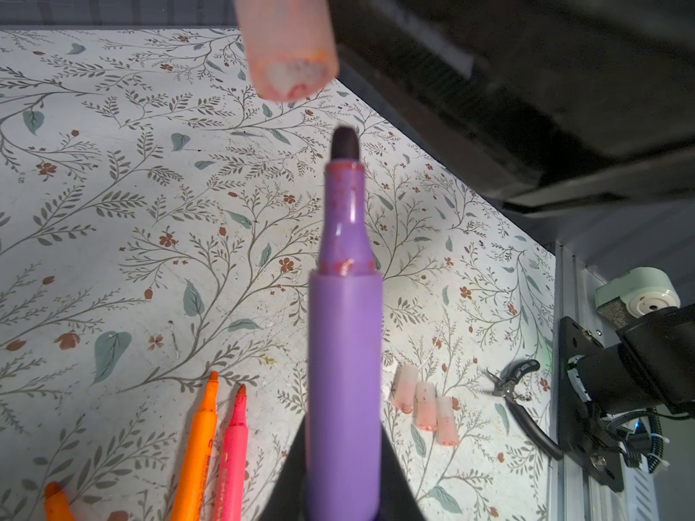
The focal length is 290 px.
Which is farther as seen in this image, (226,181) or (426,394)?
(226,181)

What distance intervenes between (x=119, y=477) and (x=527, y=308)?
0.468 metres

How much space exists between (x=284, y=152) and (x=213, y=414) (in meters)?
0.309

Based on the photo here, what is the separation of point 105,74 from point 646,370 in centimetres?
65.6

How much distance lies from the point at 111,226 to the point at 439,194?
1.468ft

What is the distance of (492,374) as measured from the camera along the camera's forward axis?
1.043 feet

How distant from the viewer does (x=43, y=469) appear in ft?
0.499

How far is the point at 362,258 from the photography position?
2.15 inches

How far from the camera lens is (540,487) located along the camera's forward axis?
66 mm

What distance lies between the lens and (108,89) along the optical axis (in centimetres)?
31.9

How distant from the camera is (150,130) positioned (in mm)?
313

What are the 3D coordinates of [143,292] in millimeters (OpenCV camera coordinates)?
(-157, 23, 221)

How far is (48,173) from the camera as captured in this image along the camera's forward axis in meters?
0.240

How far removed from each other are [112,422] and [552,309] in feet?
1.731

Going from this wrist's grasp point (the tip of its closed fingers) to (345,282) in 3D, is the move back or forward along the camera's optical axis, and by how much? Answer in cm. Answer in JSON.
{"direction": "back", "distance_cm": 4.1}

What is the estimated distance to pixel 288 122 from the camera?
43.4 cm

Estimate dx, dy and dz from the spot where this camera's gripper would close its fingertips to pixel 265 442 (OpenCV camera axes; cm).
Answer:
(-5.4, 6.7, 10.8)

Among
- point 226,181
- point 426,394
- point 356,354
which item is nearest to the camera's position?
point 356,354

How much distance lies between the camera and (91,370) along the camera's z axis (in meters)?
0.183

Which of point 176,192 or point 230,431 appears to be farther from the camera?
point 176,192

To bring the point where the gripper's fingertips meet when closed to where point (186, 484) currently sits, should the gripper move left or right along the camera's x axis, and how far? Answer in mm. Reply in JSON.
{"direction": "left", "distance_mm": 42}

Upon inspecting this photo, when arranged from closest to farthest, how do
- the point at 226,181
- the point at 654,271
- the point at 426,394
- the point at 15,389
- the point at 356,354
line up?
the point at 356,354, the point at 15,389, the point at 426,394, the point at 226,181, the point at 654,271

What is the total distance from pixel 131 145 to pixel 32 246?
0.132 metres

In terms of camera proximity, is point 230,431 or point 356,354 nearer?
point 356,354

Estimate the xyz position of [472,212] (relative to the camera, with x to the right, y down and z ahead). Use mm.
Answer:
(218, -79, 517)

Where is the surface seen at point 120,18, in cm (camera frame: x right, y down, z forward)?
(-33.4, -33.1, 41.9)

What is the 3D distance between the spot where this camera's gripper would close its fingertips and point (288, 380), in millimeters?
149
